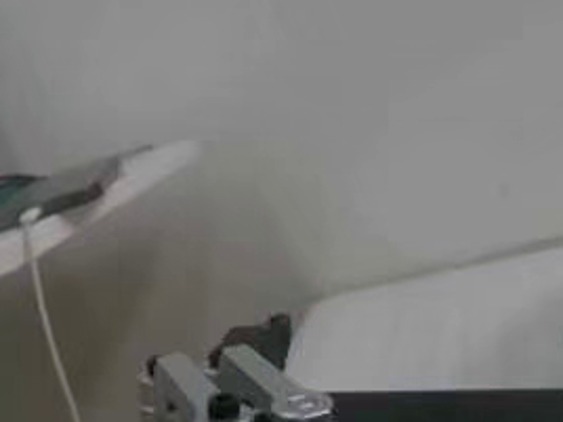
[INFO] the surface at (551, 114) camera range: 26 inches
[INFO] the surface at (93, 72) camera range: 32 inches
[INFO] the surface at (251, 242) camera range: 32 inches
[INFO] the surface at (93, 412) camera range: 37 inches
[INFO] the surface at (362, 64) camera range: 28 inches
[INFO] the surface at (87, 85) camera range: 32 inches
